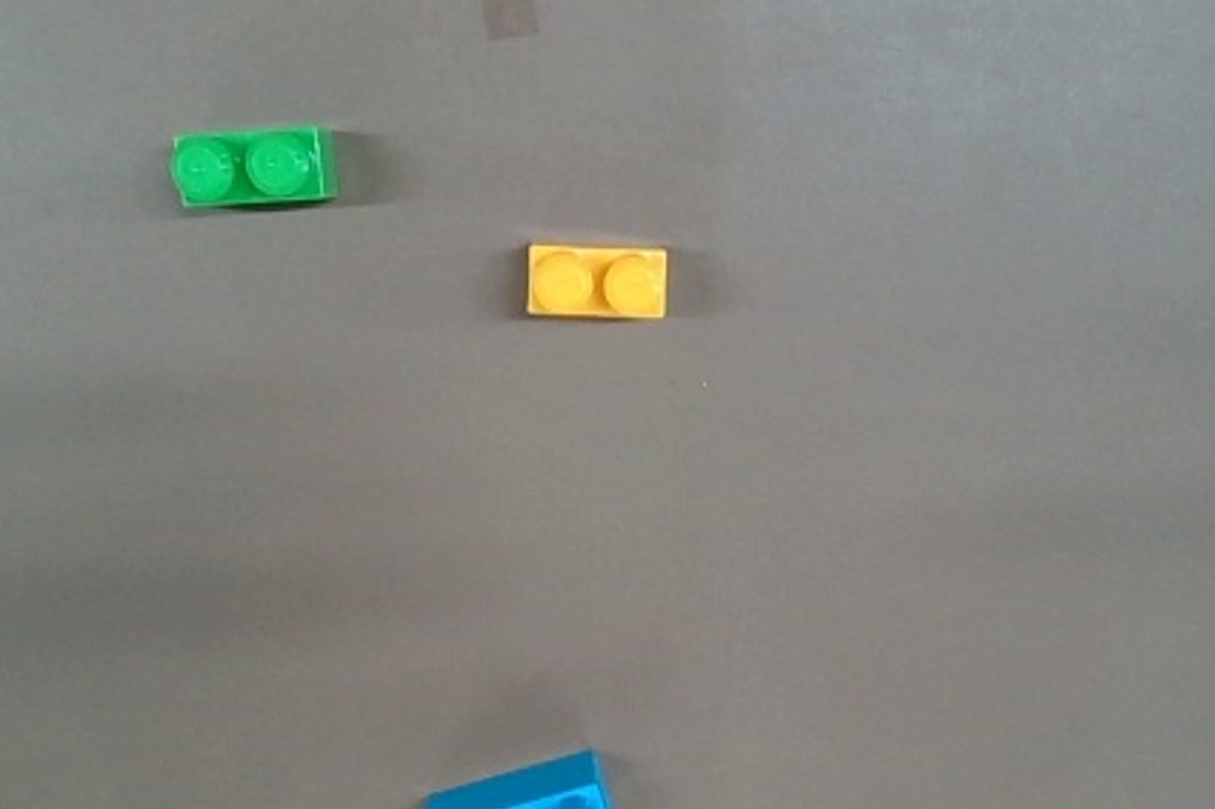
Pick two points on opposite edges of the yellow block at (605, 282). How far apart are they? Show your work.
Physical size: about 6.0 cm
Endpoints: (530, 280), (665, 284)
Apparent size = sqrt((665 - 530)^2 + (284 - 280)^2) = 135 px
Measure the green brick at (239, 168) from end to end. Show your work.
Physical size: about 6.7 cm
Endpoints: (172, 171), (332, 164)
Apparent size = sqrt((332 - 172)^2 + (171 - 164)^2) = 160 px
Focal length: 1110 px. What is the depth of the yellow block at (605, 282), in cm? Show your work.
Depth = focal length * physical size / apparent size = 1110 * 6.0 / 135 = 49.3 cm
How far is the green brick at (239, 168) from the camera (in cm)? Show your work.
Depth = focal length * physical size / apparent size = 1110 * 6.7 / 160 = 46.5 cm
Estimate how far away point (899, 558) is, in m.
0.58
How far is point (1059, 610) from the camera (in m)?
0.59
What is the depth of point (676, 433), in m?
0.56
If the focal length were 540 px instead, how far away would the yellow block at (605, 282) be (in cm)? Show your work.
Depth = focal length * physical size / apparent size = 540 * 6.0 / 135 = 24.0 cm
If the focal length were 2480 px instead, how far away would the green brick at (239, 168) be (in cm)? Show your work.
Depth = focal length * physical size / apparent size = 2480 * 6.7 / 160 = 103.8 cm
